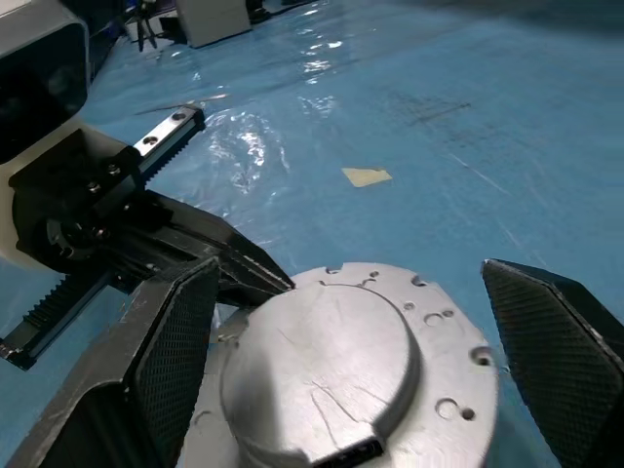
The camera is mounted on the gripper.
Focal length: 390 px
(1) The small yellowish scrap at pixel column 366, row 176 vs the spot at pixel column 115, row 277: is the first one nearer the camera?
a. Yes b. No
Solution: b.
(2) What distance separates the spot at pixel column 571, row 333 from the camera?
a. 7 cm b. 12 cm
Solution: a.
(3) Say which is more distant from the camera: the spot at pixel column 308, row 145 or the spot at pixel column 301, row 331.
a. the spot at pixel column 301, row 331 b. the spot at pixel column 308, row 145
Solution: b.
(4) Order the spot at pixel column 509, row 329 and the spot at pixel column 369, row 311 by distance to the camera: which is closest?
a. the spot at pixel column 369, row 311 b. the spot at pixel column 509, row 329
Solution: b.
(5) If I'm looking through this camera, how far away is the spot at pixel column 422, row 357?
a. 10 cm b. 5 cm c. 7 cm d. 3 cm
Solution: a.
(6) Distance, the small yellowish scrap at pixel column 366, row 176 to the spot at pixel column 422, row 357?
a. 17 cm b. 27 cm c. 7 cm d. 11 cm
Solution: a.
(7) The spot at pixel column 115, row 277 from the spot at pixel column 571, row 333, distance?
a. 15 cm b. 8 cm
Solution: a.
